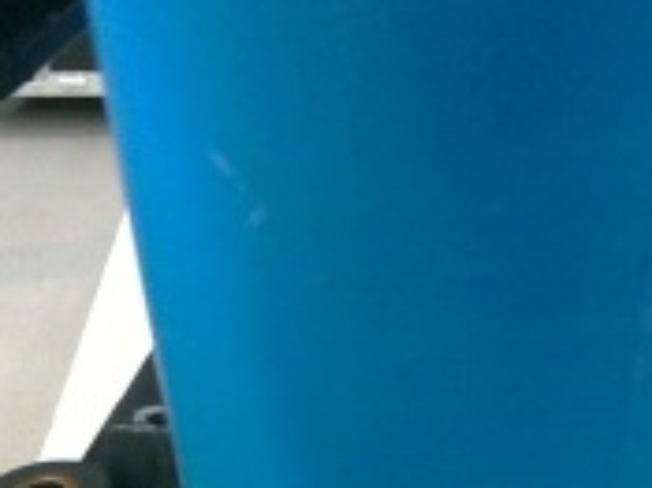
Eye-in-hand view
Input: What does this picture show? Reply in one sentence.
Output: A smooth blue surface with a small pale scuff fills most of the view, with a strip of grey ground, a bright white shape and some dark parts along the left side.
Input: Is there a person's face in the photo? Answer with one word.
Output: No
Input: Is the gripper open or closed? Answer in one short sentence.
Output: It's not possible to tell from this photo, because the gripper's jaws can't be clearly seen.
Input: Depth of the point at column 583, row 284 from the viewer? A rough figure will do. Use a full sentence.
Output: The point at column 583, row 284 sits 4 centimeters from the camera.
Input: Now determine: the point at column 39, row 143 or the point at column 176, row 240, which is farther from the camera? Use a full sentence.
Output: Of the pair the point at column 39, row 143 and the point at column 176, row 240, the one farther out is the point at column 39, row 143.
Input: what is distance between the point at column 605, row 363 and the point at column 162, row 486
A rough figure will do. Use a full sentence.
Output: The point at column 605, row 363 and the point at column 162, row 486 are 6 centimeters apart.
